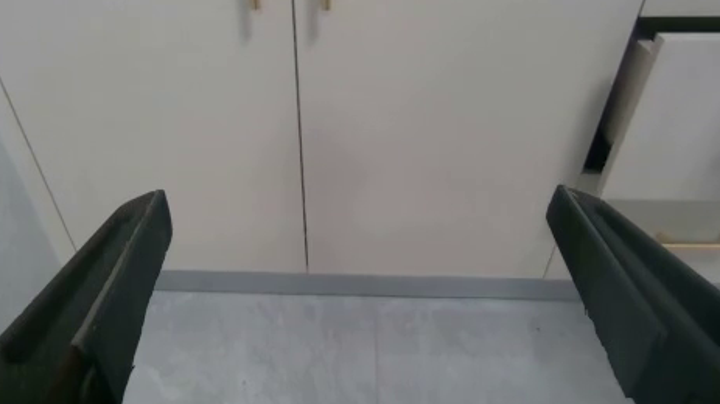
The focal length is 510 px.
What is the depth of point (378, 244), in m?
0.817
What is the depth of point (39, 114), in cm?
67.3
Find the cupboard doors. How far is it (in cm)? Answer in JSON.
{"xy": [453, 98], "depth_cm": 65.1}
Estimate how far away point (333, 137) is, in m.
0.693
